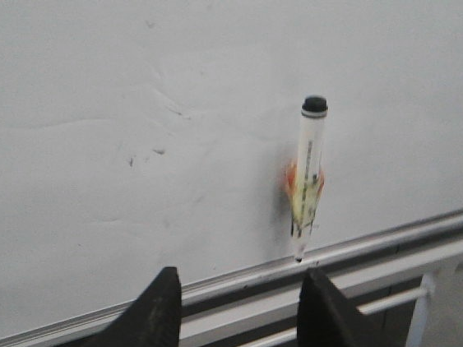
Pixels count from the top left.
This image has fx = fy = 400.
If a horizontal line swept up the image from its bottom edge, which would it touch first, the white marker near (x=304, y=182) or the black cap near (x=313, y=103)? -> the white marker
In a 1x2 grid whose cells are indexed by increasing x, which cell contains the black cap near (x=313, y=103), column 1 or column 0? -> column 1
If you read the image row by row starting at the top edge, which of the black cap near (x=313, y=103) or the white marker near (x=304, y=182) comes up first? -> the black cap
